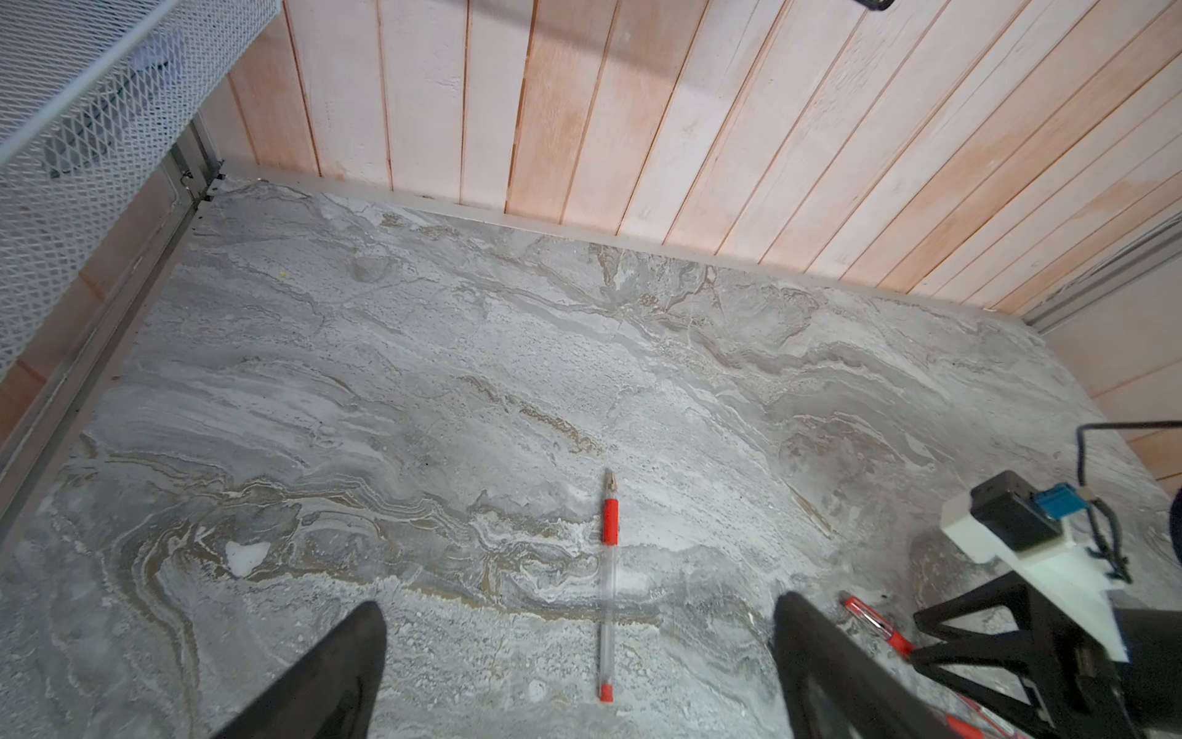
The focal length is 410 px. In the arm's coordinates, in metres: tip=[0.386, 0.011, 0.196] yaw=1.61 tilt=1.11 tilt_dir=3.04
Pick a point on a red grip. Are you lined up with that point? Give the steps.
Red grip: pixel (609, 504)
Going straight down, the gripper lands at: (497, 664)
Error right in the picture ≈ 0.069 m
Error up in the picture ≈ 0.091 m
Picture right, in the arm's axes = (cos(yaw), sin(yaw)) = (cos(1.61), sin(1.61)) = (-0.039, 0.999)
Picture up, in the arm's axes = (-sin(yaw), cos(yaw)) = (-0.999, -0.039)
Move = error right × picture right + error up × picture up = 0.069 × (-0.039, 0.999) + 0.091 × (-0.999, -0.039) = (-0.094, 0.065) m
New position = tip + move = (0.386, 0.011) + (-0.094, 0.065) = (0.292, 0.076) m
Distance to move = √((-0.094)² + 0.065²) = 0.114 m
Lined up (within 0.02 m)? 0.114 ≥ 0.02, so no
